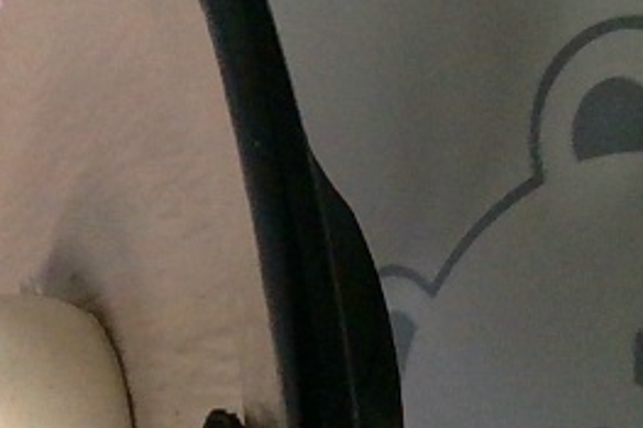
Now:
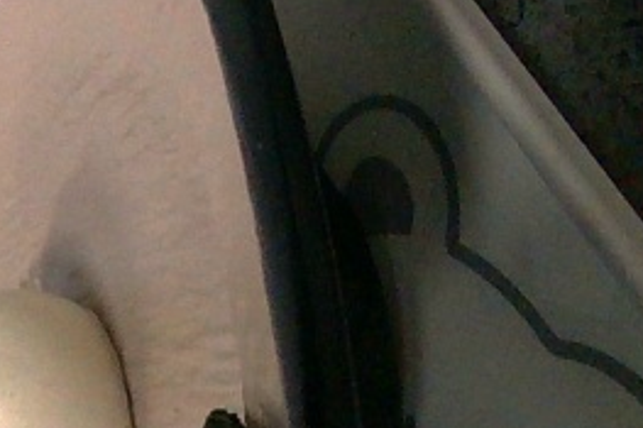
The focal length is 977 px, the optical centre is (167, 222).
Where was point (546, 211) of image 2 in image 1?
out of view
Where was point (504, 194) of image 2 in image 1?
out of view
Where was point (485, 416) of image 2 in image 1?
out of view
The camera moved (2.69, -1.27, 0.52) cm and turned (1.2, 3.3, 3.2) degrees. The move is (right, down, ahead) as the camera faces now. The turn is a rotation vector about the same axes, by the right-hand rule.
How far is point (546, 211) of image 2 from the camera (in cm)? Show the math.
Match in image 1: out of view, so can't triangulate
Depth ≈ 11.7 cm
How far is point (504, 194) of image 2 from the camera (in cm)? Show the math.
Match in image 1: out of view, so can't triangulate
Depth ≈ 12.3 cm
